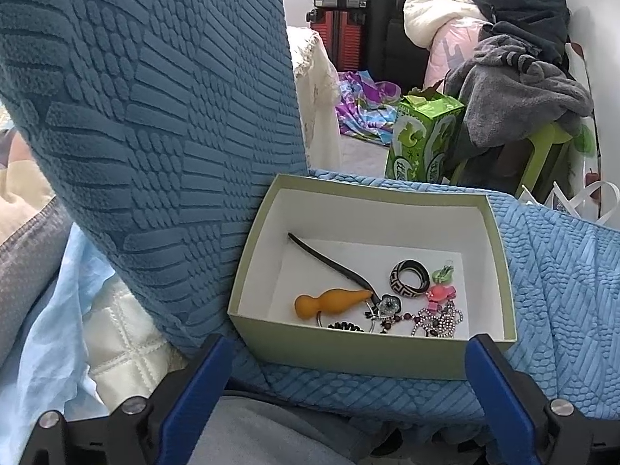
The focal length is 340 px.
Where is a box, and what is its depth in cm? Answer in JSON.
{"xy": [371, 229], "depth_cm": 40.8}
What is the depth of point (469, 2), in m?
0.846
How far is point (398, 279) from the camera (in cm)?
39.5
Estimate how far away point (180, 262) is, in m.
0.203
